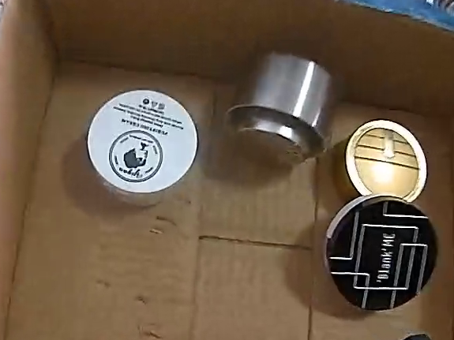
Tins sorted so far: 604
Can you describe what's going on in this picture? A few small round containers sit in an open cardboard box. One has a white printed top, one is shiny silver metal, one is gold, and one has a black top with white lines and the words 'Blank' MC.
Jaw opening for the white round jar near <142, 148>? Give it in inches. 2.7
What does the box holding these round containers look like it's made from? It looks like it's made of brown cardboard.
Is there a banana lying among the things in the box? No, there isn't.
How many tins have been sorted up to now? So far, 604 tins have been sorted.
